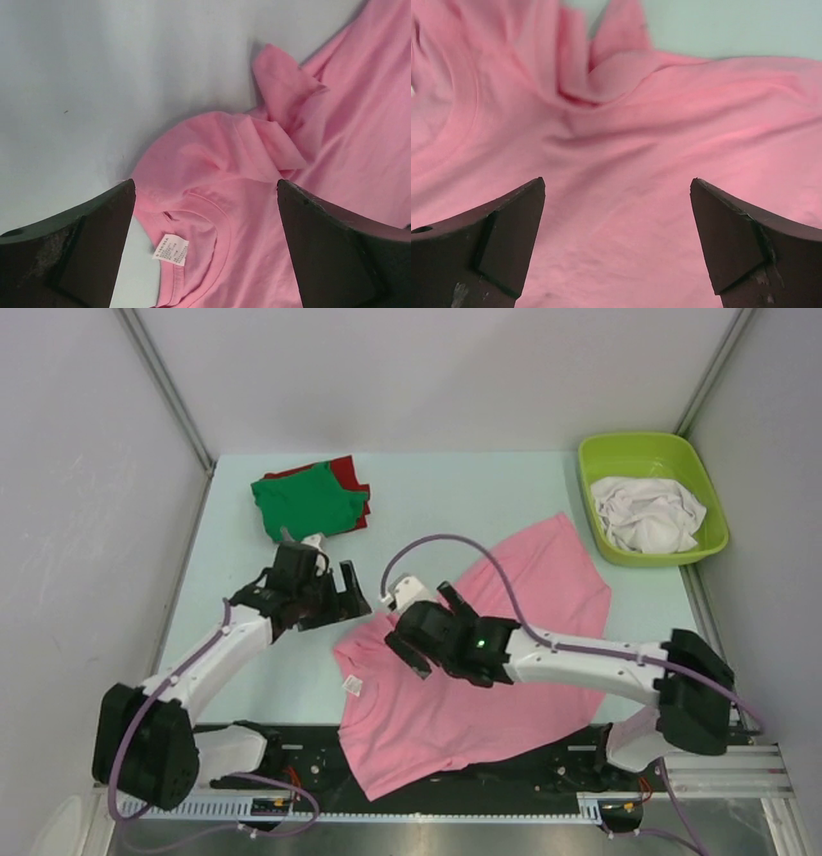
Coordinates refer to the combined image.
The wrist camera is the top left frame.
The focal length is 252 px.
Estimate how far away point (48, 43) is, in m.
0.17
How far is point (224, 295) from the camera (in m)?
0.30
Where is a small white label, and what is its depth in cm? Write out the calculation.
Location: (169, 249)
Endpoints: (158, 245), (187, 253)
Size in the image = √((187 − 158)² + (253 − 245)²) = 30 px
Physical size ≈ 3.2 cm
Depth = focal length × physical size / size in the image = 252 × 3.2 / 30 = 26.9 cm
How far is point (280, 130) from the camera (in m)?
0.22
